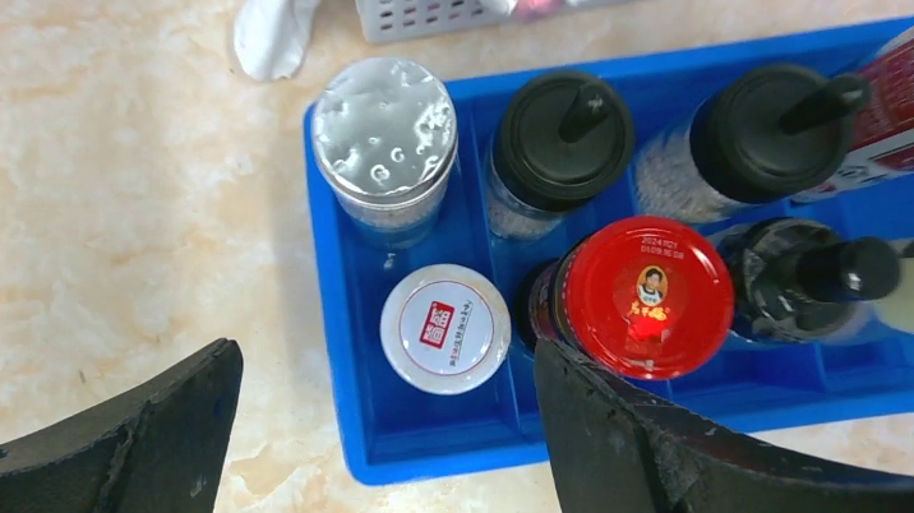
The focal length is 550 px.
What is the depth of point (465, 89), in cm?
28.6
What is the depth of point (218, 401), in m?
0.128
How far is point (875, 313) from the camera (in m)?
0.274
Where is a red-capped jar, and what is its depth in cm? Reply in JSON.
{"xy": [629, 297], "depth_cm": 21.7}
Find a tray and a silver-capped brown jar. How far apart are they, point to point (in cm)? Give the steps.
Tray: pixel (438, 442), depth ≈ 30.2 cm
Silver-capped brown jar: pixel (386, 129), depth ≈ 21.2 cm
Gap in the image plane ≈ 14.9 cm
Depth gap = 30.2 − 21.2 = 9.0 cm
Distance = √(gap in the image plane² + depth gap²) = √(14.9² + 9.0²) = 17.4 cm
